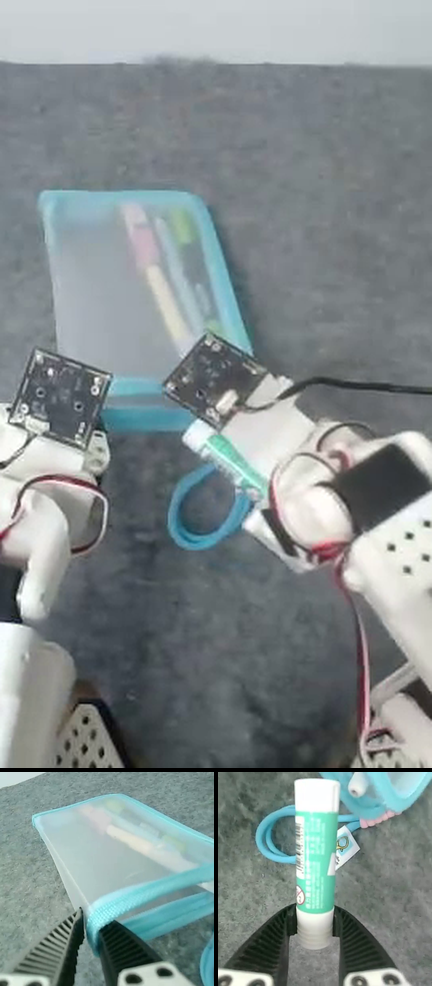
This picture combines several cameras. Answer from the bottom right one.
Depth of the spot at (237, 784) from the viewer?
16.2 centimetres
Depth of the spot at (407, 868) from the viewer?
18.6 centimetres
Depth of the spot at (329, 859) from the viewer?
9.8 centimetres
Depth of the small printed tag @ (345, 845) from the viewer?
17.5 centimetres
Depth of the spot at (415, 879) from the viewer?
18.9 centimetres
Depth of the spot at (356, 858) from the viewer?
18.0 centimetres
